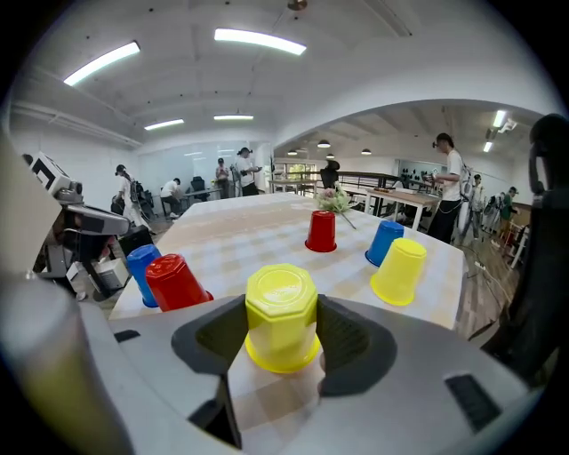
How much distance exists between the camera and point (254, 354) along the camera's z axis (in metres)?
0.104

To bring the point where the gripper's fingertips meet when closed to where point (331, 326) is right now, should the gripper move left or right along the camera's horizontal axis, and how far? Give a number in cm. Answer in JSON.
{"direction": "right", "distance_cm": 4.1}

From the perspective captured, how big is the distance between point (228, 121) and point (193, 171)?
2.062 metres

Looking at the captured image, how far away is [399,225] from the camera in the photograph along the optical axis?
20.4 cm

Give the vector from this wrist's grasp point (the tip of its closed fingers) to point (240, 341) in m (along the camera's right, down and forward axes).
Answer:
(-0.027, 0.034, -0.021)

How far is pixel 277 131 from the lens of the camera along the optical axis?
4.223 m

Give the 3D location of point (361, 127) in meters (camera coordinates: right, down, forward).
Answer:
(2.305, -3.079, 3.077)

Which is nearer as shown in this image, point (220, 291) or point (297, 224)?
point (220, 291)

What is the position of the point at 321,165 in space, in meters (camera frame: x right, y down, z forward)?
(1.564, -2.716, 5.143)

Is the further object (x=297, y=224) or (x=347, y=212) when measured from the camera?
(x=347, y=212)

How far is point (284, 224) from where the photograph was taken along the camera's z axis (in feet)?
1.427

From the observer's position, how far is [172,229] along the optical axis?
0.428 meters

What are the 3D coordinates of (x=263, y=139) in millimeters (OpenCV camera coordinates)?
(-735, -3389, 4353)

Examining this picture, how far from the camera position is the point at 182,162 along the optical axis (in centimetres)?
356.2

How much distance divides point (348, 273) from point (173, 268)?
9.65 inches

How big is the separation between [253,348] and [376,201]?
2.607m

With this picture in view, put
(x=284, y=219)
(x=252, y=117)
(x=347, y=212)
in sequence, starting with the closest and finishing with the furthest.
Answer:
(x=284, y=219), (x=347, y=212), (x=252, y=117)

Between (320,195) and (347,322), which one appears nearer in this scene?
(347,322)

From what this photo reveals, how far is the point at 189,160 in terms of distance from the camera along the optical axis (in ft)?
11.937

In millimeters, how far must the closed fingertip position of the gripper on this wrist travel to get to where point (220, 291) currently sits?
122

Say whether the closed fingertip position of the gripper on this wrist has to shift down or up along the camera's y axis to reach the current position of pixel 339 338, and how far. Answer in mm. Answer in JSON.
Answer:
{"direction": "down", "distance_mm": 19}

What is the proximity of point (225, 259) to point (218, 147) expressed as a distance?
199.37 inches

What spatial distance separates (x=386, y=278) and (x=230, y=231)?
1.286 feet

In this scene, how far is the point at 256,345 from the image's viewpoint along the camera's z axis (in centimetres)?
9.9

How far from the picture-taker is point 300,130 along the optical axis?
127.42 inches

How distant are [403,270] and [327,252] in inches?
5.99

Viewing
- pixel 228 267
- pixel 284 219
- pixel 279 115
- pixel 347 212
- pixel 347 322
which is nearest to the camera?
pixel 347 322
